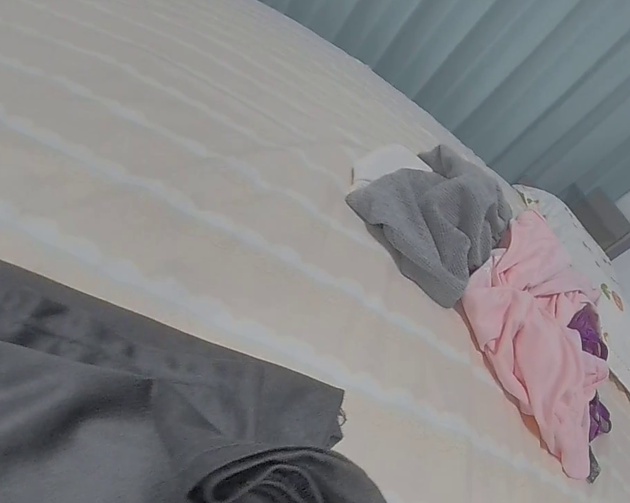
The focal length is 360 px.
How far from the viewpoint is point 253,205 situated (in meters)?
0.28

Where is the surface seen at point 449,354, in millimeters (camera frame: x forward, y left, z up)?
(301, -122, -87)

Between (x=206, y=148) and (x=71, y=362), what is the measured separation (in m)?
0.23

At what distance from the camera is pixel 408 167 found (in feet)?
1.43

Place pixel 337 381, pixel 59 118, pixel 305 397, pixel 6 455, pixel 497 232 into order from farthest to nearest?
1. pixel 497 232
2. pixel 59 118
3. pixel 337 381
4. pixel 305 397
5. pixel 6 455

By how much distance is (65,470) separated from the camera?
0.285 feet

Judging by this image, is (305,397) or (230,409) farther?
(305,397)

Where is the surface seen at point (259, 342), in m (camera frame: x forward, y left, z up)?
(0.199, 0.032, -0.051)

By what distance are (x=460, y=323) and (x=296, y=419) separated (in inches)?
9.62

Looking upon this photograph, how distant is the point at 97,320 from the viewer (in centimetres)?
14.5

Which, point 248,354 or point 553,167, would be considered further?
point 553,167

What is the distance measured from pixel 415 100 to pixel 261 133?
3.943 ft

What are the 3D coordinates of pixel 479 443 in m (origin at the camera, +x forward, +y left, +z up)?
(0.249, -0.140, -0.149)

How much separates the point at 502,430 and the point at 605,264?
0.97 m

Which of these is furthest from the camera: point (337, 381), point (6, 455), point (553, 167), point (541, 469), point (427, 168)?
point (553, 167)

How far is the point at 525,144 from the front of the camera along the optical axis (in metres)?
1.39

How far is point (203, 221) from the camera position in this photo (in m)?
0.24

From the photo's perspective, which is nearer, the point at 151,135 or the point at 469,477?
the point at 469,477

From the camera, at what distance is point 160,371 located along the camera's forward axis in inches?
5.71

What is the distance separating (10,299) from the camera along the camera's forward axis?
4.94 inches

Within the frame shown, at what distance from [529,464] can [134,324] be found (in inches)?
14.11

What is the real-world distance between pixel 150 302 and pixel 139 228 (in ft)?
0.18

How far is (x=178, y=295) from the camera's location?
0.627 ft
